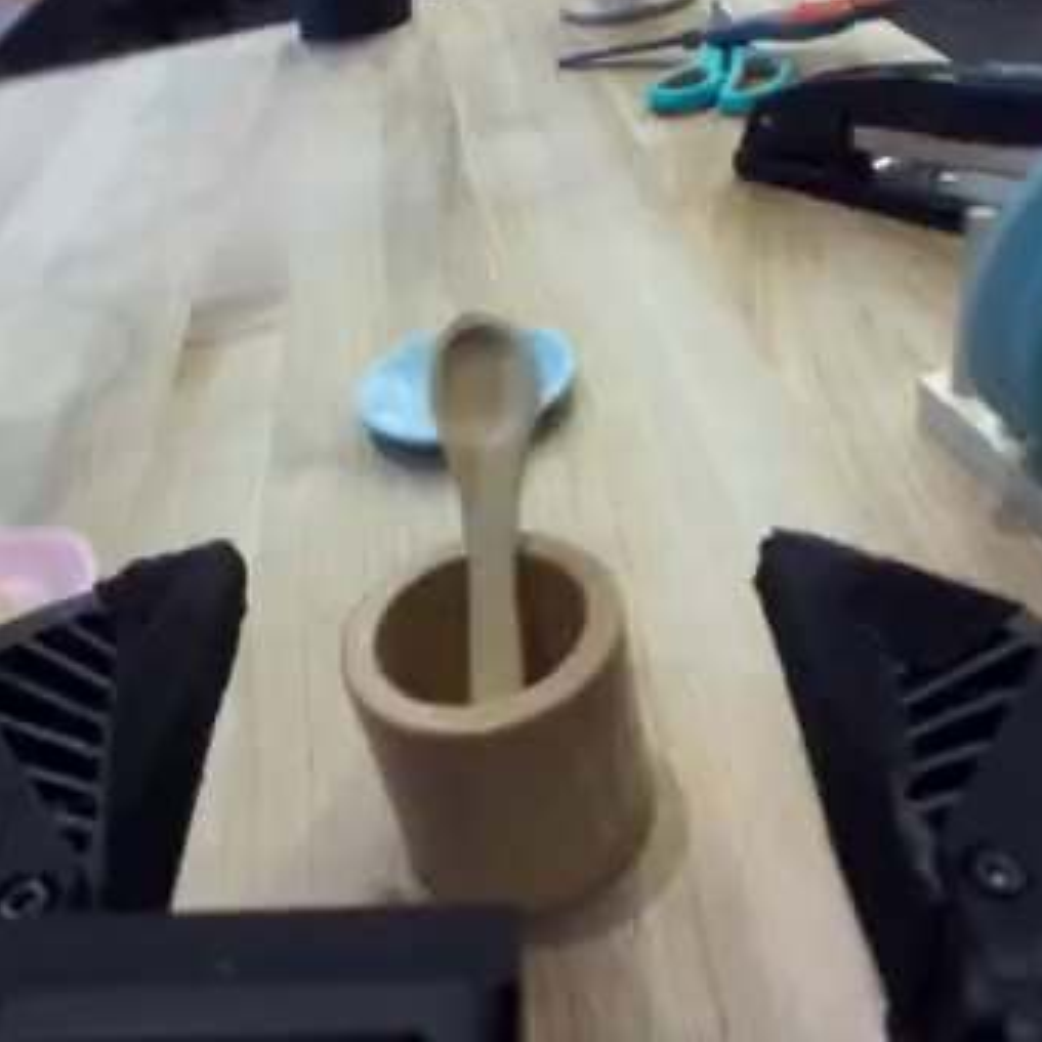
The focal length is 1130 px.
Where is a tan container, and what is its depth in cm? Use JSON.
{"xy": [493, 726], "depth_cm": 20.2}
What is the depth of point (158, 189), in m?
0.65
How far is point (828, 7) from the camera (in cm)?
59.7
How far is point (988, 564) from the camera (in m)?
0.28
